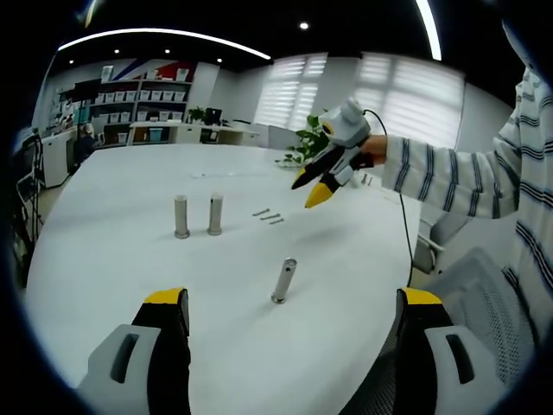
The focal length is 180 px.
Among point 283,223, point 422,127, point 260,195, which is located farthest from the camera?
point 422,127

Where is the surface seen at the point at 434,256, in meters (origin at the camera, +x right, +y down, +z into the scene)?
(1.160, 0.356, 1.092)

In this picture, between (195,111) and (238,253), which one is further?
(195,111)

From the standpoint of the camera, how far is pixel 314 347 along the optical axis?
15.6cm

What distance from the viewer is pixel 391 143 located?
266mm

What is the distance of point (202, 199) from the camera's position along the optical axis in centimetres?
38.2

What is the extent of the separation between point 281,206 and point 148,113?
16.529ft

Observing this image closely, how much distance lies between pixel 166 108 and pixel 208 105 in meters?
1.289

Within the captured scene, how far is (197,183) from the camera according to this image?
448mm

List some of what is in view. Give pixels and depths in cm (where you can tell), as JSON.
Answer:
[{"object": "striped sleeve", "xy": [432, 169], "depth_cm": 23.4}, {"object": "white table", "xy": [104, 260]}]

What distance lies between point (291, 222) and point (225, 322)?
0.267 metres

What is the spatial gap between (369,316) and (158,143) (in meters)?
5.115

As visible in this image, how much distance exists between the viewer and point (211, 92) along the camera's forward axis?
410.6cm

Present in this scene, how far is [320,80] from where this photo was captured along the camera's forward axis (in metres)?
2.661

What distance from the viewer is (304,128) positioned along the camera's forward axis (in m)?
3.066

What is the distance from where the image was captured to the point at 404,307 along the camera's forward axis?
75mm

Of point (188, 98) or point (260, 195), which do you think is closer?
point (260, 195)

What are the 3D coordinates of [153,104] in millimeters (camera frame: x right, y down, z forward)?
(-3425, -2719, 3069)
